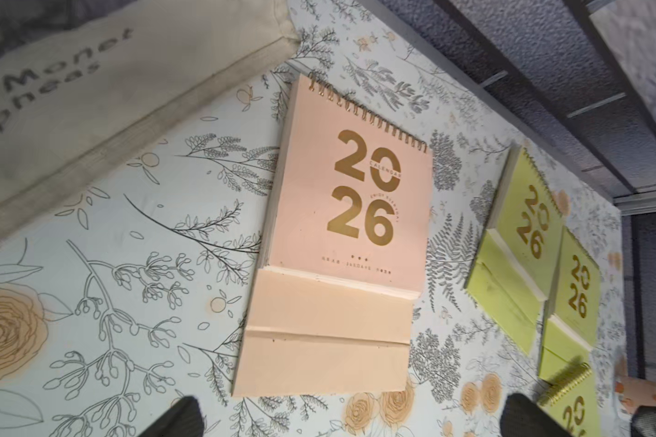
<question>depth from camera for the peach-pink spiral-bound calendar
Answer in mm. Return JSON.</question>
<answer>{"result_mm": 237}</answer>
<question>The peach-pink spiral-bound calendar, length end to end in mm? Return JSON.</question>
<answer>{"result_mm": 214}</answer>
